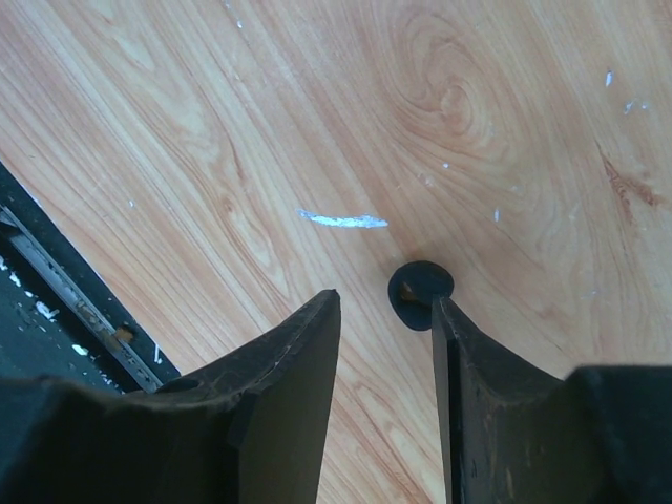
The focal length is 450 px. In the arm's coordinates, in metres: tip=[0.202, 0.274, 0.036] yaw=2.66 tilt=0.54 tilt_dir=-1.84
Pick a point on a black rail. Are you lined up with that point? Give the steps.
Black rail: at (25, 264)
Spot straight below the gripper: (393, 277)
Error right in the picture ≈ -0.173 m
Error up in the picture ≈ -0.006 m (measured parallel to the ground, though from here the point appears above the landing spot)
Picture right, in the arm's axes = (cos(yaw), sin(yaw)) = (cos(2.66), sin(2.66)) = (-0.886, 0.463)
Picture up, in the arm's axes = (-sin(yaw), cos(yaw)) = (-0.463, -0.886)
Move = error right × picture right + error up × picture up = -0.173 × (-0.886, 0.463) + (-0.006) × (-0.463, -0.886) = (0.156, -0.075) m
Target = tip + move = (0.202, 0.274) + (0.156, -0.075) = (0.358, 0.199) m
Length of the move = √(0.156² + (-0.075)²) = 0.173 m
Lined up (within 0.02 m)? 0.173 ≥ 0.02, so no
